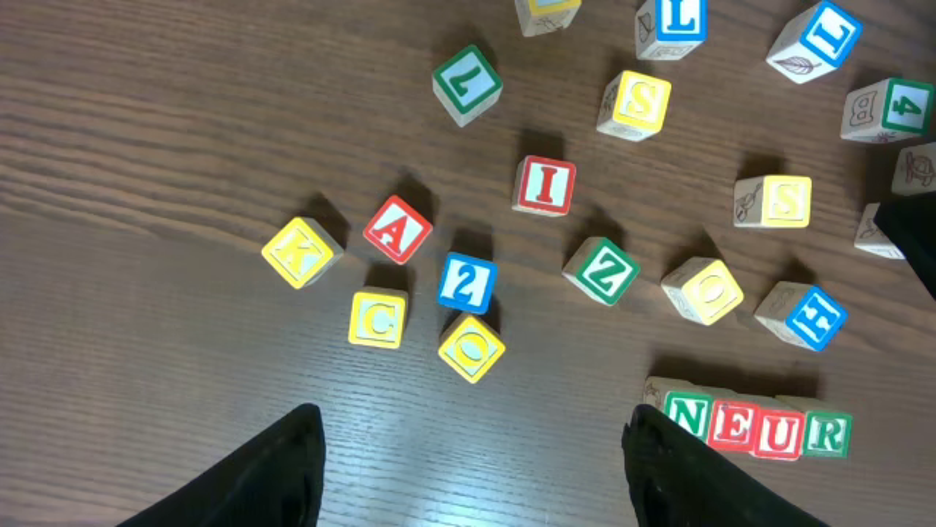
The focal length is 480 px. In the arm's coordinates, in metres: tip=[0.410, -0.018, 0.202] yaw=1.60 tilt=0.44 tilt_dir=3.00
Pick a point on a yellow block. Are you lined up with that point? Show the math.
Yellow block: pixel (473, 349)
Spot straight below the gripper: (444, 308)
Error right in the picture ~ 0.015 m
Error up in the picture ~ -0.019 m
Picture right, in the arm's axes = (cos(yaw), sin(yaw)) = (cos(1.60), sin(1.60)) = (-0.029, 1.000)
Picture up, in the arm's axes = (-sin(yaw), cos(yaw)) = (-1.000, -0.029)
Move = error right * picture right + error up * picture up = 0.015 * (-0.029, 1.000) + (-0.019) * (-1.000, -0.029) = (0.019, 0.016) m
New position = tip + move = (0.410, -0.018) + (0.019, 0.016) = (0.429, -0.002) m
Distance to move = sqrt(0.019**2 + 0.016**2) = 0.025 m
Lined up (within 0.02 m)? 0.025 >= 0.02, so no
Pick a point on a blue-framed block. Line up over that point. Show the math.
Blue-framed block: pixel (459, 302)
Spot straight below the gripper: (444, 308)
Error right in the picture ~ 0.008 m
Error up in the picture ~ 0.008 m
Picture right, in the arm's axes = (cos(yaw), sin(yaw)) = (cos(1.60), sin(1.60)) = (-0.029, 1.000)
Picture up, in the arm's axes = (-sin(yaw), cos(yaw)) = (-1.000, -0.029)
Move = error right * picture right + error up * picture up = 0.008 * (-0.029, 1.000) + 0.008 * (-1.000, -0.029) = (-0.008, 0.008) m
New position = tip + move = (0.410, -0.018) + (-0.008, 0.008) = (0.402, -0.010) m
Distance to move = sqrt((-0.008)**2 + 0.008**2) = 0.011 m
Lined up before the move (within 0.02 m)? 0.011 < 0.02, so yes
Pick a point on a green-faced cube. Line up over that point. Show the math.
Green-faced cube: pixel (465, 81)
Spot straight below the gripper: (444, 308)
Error right in the picture ~ 0.010 m
Error up in the picture ~ 0.133 m
Picture right, in the arm's axes = (cos(yaw), sin(yaw)) = (cos(1.60), sin(1.60)) = (-0.029, 1.000)
Picture up, in the arm's axes = (-sin(yaw), cos(yaw)) = (-1.000, -0.029)
Move = error right * picture right + error up * picture up = 0.010 * (-0.029, 1.000) + 0.133 * (-1.000, -0.029) = (-0.133, 0.006) m
New position = tip + move = (0.410, -0.018) + (-0.133, 0.006) = (0.277, -0.012) m
Distance to move = sqrt((-0.133)**2 + 0.006**2) = 0.133 m
Lined up before the move (within 0.02 m)? 0.133 >= 0.02, so no
